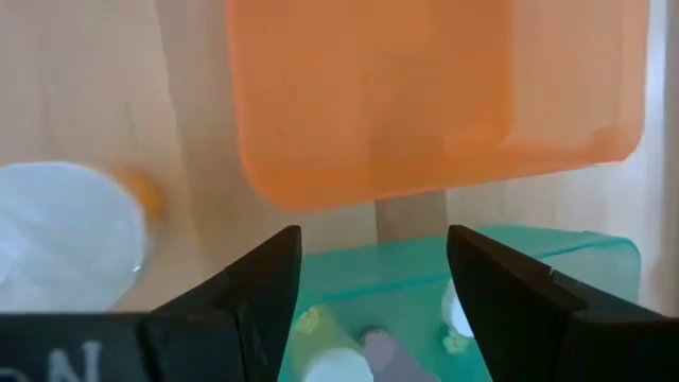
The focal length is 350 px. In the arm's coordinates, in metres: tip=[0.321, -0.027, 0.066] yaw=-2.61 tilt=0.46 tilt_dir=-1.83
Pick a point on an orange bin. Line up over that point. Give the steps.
Orange bin: at (408, 96)
Where the gripper would land: (310, 220)
Error right in the picture ≈ 0.057 m
Error up in the picture ≈ 0.069 m
Picture right, in the arm's axes = (cos(yaw), sin(yaw)) = (cos(-2.61), sin(-2.61)) = (-0.862, -0.507)
Picture up, in the arm's axes = (-sin(yaw), cos(yaw)) = (0.507, -0.862)
Move = error right × picture right + error up × picture up = 0.057 × (-0.862, -0.507) + 0.069 × (0.507, -0.862) = (-0.014, -0.088) m
Goal = tip + move = (0.321, -0.027) + (-0.014, -0.088) = (0.307, -0.115) m
Length of the move = √((-0.014)² + (-0.088)²) = 0.089 m
Lined up before the move (within 0.02 m)? 0.089 ≥ 0.02, so no
